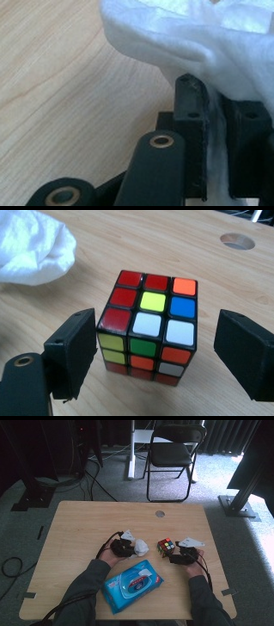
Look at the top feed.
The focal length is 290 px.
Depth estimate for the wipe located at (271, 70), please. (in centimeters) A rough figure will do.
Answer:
8
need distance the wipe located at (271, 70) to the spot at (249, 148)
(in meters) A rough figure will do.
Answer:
0.02
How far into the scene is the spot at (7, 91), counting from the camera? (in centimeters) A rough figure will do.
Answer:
16
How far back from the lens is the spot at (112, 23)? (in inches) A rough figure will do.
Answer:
4
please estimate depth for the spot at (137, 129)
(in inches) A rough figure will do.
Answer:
6
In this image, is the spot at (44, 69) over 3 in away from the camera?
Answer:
yep
